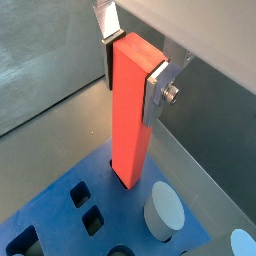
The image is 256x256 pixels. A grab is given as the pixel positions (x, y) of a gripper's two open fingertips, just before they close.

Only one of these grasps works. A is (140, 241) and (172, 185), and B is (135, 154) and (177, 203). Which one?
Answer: A

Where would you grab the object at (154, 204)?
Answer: [[131, 195], [191, 230]]

